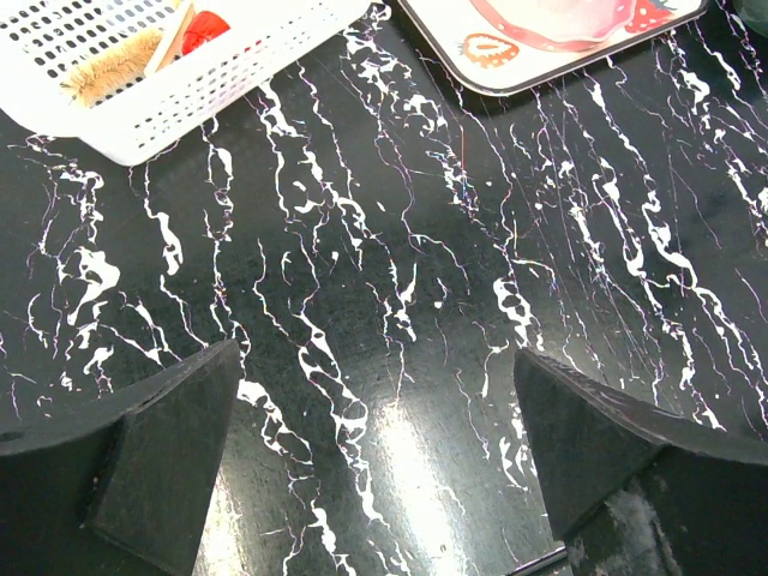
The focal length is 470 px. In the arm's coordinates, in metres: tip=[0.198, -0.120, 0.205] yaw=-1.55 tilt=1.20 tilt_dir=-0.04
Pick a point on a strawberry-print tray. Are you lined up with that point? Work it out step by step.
Strawberry-print tray: pixel (505, 47)
Going straight down, the gripper lands at: (338, 407)
Gap right in the image ~ 0.151 m
Gap up in the image ~ 0.353 m
Image right, in the arm's axes = (cos(yaw), sin(yaw)) = (cos(-1.55), sin(-1.55)) = (0.021, -1.000)
Image up, in the arm's axes = (-sin(yaw), cos(yaw)) = (1.000, 0.021)
Move = gap right * image right + gap up * image up = 0.151 * (0.021, -1.000) + 0.353 * (1.000, 0.021) = (0.356, -0.144) m
Goal = tip + move = (0.198, -0.120) + (0.356, -0.144) = (0.554, -0.264) m
Distance to move = sqrt(0.356**2 + (-0.144)**2) = 0.384 m
Lined up (within 0.02 m)? 0.384 >= 0.02, so no
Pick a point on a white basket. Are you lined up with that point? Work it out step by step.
White basket: pixel (46, 35)
Going straight down, the gripper lands at: (338, 407)
Gap right in the image ~ -0.258 m
Gap up in the image ~ 0.295 m
Image right, in the arm's axes = (cos(yaw), sin(yaw)) = (cos(-1.55), sin(-1.55)) = (0.021, -1.000)
Image up, in the arm's axes = (-sin(yaw), cos(yaw)) = (1.000, 0.021)
Move = gap right * image right + gap up * image up = -0.258 * (0.021, -1.000) + 0.295 * (1.000, 0.021) = (0.290, 0.264) m
Goal = tip + move = (0.198, -0.120) + (0.290, 0.264) = (0.488, 0.144) m
Distance to move = sqrt(0.290**2 + 0.264**2) = 0.392 m
Lined up (within 0.02 m)? 0.392 >= 0.02, so no
